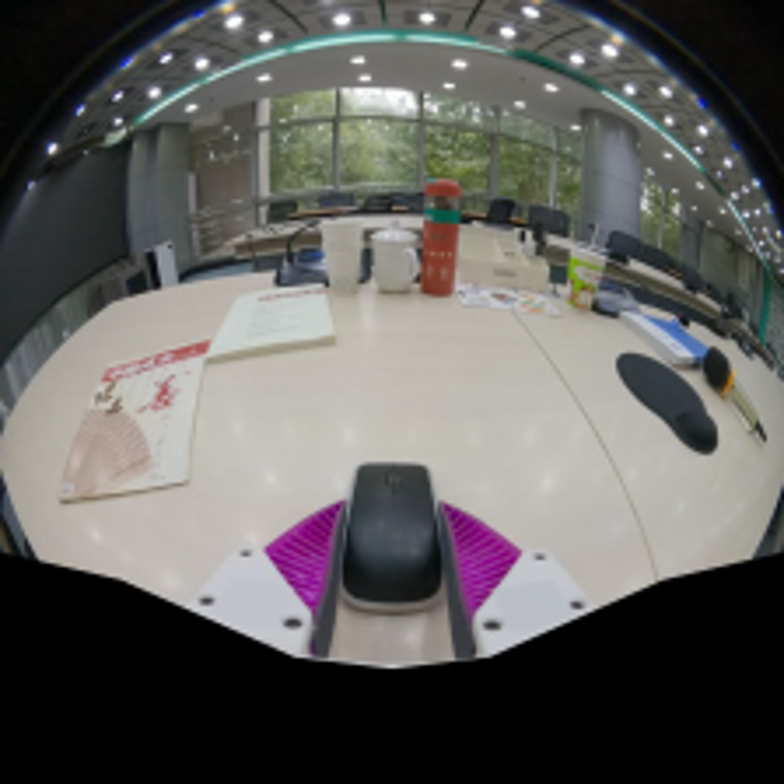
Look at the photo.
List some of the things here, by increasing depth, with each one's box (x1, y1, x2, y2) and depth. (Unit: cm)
1. white paper booklet: [206, 287, 336, 360]; 43.9 cm
2. red bottle: [420, 178, 462, 298]; 45.0 cm
3. white lidded mug: [322, 220, 364, 294]; 48.9 cm
4. white lidded mug: [371, 220, 420, 294]; 49.6 cm
5. white paper booklet: [455, 284, 560, 318]; 55.8 cm
6. beige box: [458, 228, 550, 290]; 62.9 cm

